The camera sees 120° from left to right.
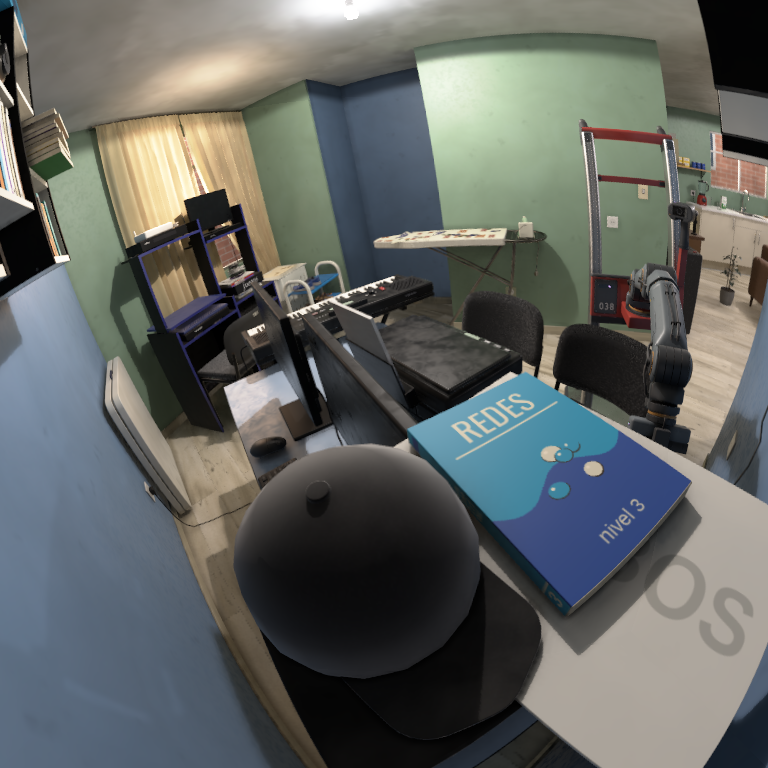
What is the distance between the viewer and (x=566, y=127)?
185.1 centimetres

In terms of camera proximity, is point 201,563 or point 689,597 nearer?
point 689,597

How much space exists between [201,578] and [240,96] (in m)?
3.402

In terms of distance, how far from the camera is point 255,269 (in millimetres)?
2776

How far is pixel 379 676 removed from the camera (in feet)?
0.550

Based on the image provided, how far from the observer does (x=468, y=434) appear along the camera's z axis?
0.311 meters

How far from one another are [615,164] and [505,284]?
4.259 feet

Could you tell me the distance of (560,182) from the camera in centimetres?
210.2

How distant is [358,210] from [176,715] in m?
3.687

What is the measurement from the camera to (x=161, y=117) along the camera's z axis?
187.9 centimetres

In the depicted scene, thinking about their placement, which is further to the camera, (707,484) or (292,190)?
(292,190)

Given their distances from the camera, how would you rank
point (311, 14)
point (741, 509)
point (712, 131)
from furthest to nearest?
point (712, 131) → point (311, 14) → point (741, 509)

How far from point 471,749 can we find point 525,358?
1468mm

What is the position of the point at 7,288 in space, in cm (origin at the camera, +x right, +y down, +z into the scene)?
(-87.3, -22.1, 50.3)

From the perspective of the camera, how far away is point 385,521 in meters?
0.173

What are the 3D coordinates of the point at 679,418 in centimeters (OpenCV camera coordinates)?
(179.4, 20.9, 171.0)

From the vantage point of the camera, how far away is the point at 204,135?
90.49 inches

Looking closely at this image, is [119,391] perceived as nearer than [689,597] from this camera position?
No

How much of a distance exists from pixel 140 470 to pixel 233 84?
8.681 feet

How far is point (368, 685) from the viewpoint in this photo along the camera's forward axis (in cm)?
16.4

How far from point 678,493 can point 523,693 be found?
7.14 inches

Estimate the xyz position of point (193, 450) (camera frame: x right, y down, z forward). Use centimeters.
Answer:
(-133.6, 46.7, 230.2)

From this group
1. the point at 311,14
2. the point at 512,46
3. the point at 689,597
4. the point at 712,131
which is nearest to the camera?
the point at 689,597
